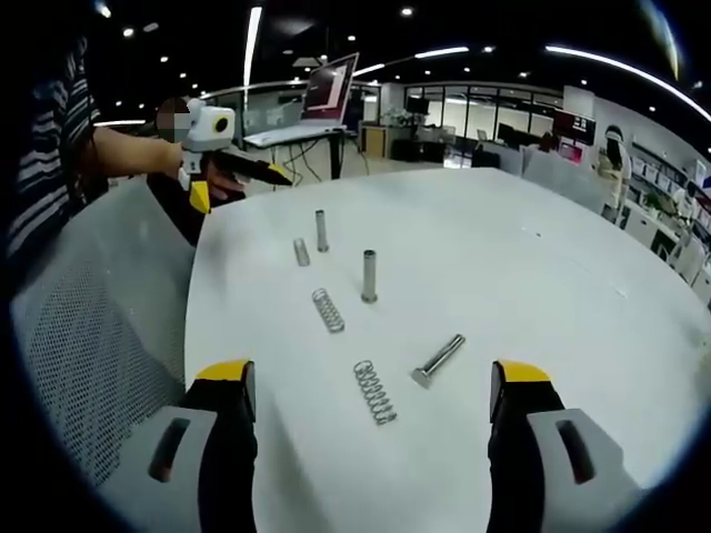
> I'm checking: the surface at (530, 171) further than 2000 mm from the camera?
No
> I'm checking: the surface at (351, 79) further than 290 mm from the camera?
Yes
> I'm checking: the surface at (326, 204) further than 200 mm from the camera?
Yes
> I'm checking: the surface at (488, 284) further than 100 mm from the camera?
Yes
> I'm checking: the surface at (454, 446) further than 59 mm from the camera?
Yes
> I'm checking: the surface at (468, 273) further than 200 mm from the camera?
Yes
